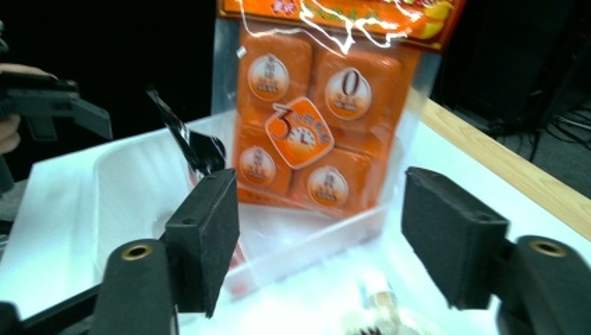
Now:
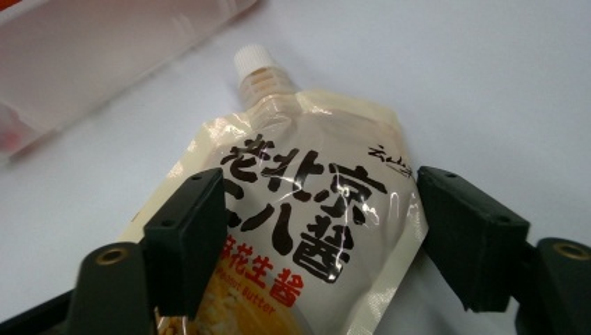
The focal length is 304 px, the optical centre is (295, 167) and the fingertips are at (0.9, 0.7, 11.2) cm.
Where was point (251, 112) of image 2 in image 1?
[373, 313]
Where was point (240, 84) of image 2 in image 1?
[369, 295]
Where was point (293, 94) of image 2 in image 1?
[397, 308]
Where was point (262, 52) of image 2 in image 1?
[384, 279]
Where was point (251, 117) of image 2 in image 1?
[374, 318]
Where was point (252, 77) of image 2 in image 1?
[378, 295]
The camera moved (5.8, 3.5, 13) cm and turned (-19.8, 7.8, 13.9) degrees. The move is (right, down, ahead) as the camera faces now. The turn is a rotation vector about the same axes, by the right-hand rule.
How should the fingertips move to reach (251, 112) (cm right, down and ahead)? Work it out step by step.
In image 1: (373, 313)
Lens distortion: small
With the camera's turn undone = (373, 313) rotated by (19.8, -7.8, -13.9) degrees = (342, 182)
Parallax in x = 342 - 251 = 91 px
Pixels from centre = 342 - 295 = 47 px
Depth = (focal length * move right - pixels from centre * move ahead) / parallax = (304 * 5.8 - 47 * 13) / 91 = (1763.2 - 611) / 91 = 1152.2 / 91 = 12.7 cm
Right of the camera = (x - centre x) * depth / focal length = (251 - 295) * 12.7 / 304 = -1.8 cm
Down from the camera = (y - centre y) * depth / focal length = (112 - 167) * 12.7 / 304 = -2.3 cm
From the fingertips = (right, down, depth) - fingertips = (-1.8, -2.3, 12.7) - (0.9, 0.7, 11.2) = (-2.7, -3.0, 1.5) cm
Between the fingers? no
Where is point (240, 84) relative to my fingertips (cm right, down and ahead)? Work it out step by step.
In image 1: (369, 295)
Lens distortion: small
With the camera's turn undone = (369, 295) rotated by (19.8, -7.8, -13.9) degrees = (336, 168)
Parallax in x = 336 - 240 = 96 px
Pixels from centre = 336 - 295 = 41 px
Depth = (focal length * move right - pixels from centre * move ahead) / parallax = (304 * 5.8 - 41 * 13) / 96 = (1763.2 - 533) / 96 = 1230.2 / 96 = 12.8 cm
Right of the camera = (x - centre x) * depth / focal length = (240 - 295) * 12.8 / 304 = -2.3 cm
Down from the camera = (y - centre y) * depth / focal length = (84 - 167) * 12.8 / 304 = -3.5 cm
From the fingertips = (right, down, depth) - fingertips = (-2.3, -3.5, 12.8) - (0.9, 0.7, 11.2) = (-3.2, -4.2, 1.6) cm
Between the fingers? no
